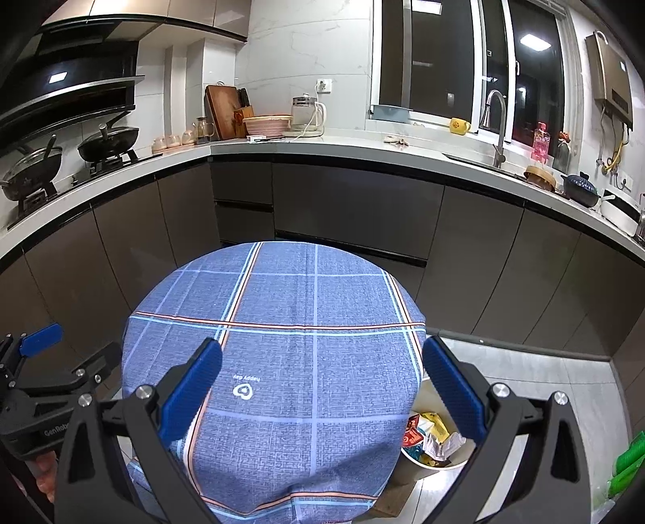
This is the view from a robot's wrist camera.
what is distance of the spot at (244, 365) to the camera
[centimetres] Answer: 33.6 centimetres
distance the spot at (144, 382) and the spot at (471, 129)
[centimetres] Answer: 174.0 centimetres
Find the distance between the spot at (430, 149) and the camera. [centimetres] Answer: 115.3 centimetres
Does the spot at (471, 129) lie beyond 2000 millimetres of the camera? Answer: no
